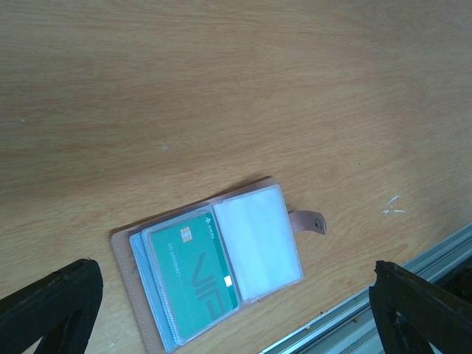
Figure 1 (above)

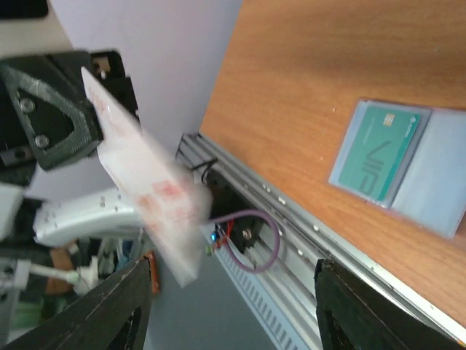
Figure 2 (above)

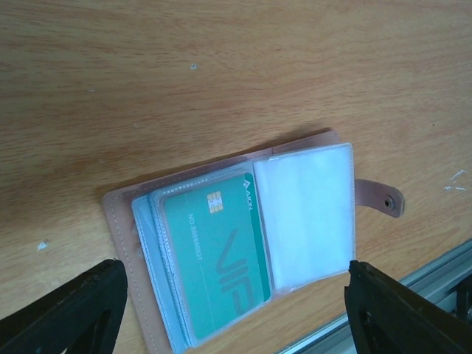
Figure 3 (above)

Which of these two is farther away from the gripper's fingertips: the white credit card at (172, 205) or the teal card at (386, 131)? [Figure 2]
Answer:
the teal card
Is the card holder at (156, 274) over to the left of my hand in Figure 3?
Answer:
yes
